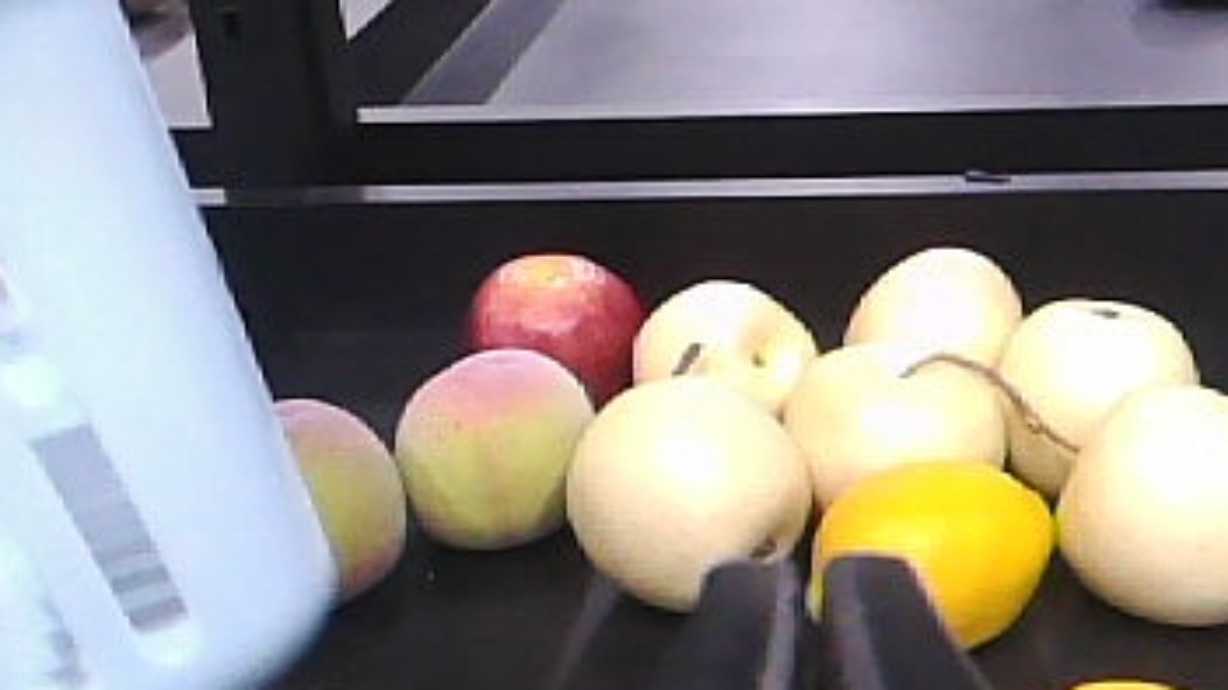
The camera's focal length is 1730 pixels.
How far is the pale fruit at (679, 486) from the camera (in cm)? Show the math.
True span: about 7.9 cm
Edges: (582, 541), (781, 430)
Span in pixels = sqrt((781 - 582)^2 + (541 - 430)^2) = 228 px
Distance = focal length * true span / span in pixels = 1730 * 7.9 / 228 = 59.9 cm
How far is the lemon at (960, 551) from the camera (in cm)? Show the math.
True span: about 7.5 cm
Edges: (826, 513), (1041, 574)
Span in pixels = sqrt((1041 - 826)^2 + (574 - 513)^2) = 223 px
Distance = focal length * true span / span in pixels = 1730 * 7.5 / 223 = 58.2 cm
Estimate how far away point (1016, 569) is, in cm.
57.4
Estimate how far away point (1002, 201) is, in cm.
80.4
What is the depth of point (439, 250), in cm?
83.6
